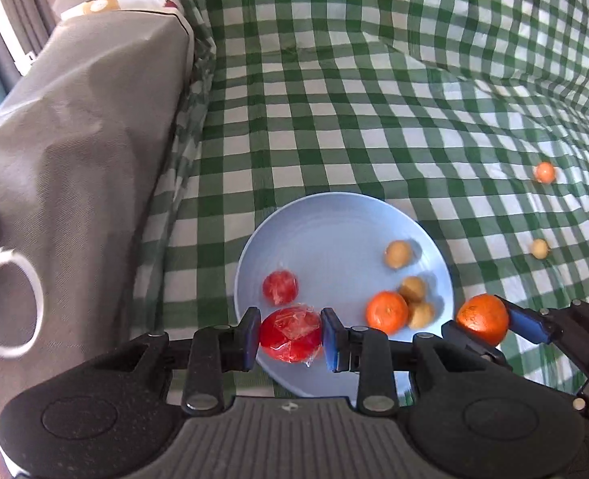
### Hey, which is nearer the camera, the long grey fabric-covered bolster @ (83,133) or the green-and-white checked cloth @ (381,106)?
The long grey fabric-covered bolster.

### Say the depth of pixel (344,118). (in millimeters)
Roughly 379 mm from the viewpoint.

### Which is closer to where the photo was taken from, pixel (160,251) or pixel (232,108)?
Pretty sure it's pixel (160,251).

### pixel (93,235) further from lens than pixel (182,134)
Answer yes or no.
no

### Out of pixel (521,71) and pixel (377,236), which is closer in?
Looks like pixel (377,236).

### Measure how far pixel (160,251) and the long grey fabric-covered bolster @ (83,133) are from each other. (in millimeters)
approx 129 mm

